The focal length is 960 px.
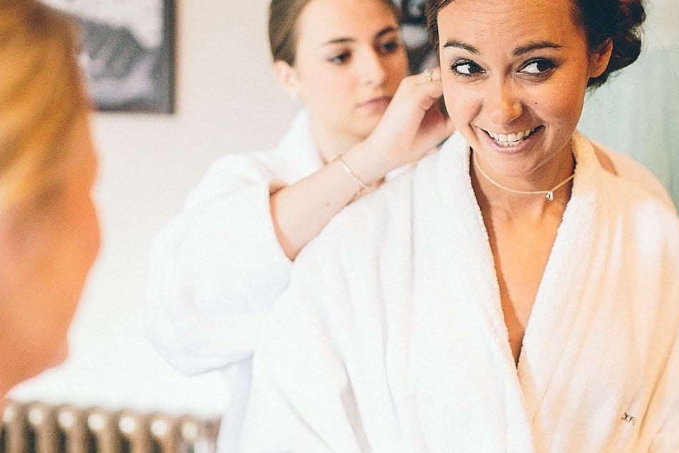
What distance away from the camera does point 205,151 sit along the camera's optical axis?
260 centimetres

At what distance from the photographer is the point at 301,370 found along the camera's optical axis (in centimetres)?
123

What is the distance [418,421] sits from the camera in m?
1.21

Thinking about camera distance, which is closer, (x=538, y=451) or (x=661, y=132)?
(x=538, y=451)

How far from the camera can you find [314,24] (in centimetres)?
173

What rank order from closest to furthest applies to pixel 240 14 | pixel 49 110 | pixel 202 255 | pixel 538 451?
pixel 49 110
pixel 538 451
pixel 202 255
pixel 240 14

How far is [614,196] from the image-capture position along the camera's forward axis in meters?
1.33

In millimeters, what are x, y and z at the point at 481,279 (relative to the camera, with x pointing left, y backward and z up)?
(-185, -1239, -69)

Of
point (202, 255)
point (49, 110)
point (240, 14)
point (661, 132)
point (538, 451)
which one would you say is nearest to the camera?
point (49, 110)

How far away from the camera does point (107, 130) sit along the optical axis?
8.74ft

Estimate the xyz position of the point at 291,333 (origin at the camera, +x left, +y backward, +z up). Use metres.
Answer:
(0.06, -1.25, -0.14)

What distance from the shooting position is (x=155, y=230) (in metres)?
2.69

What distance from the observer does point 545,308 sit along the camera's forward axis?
124 centimetres

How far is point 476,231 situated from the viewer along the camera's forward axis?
127cm

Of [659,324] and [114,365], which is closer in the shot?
[659,324]

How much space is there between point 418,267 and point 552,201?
8.6 inches

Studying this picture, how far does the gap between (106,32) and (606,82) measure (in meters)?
1.59

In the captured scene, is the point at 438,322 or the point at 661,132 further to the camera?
the point at 661,132

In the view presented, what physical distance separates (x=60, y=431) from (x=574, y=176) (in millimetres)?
1900

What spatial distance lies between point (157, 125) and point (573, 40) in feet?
5.31

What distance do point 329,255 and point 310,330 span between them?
0.11 metres

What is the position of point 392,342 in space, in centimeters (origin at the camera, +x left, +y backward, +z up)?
(-7, -123, -15)

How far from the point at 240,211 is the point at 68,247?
793mm
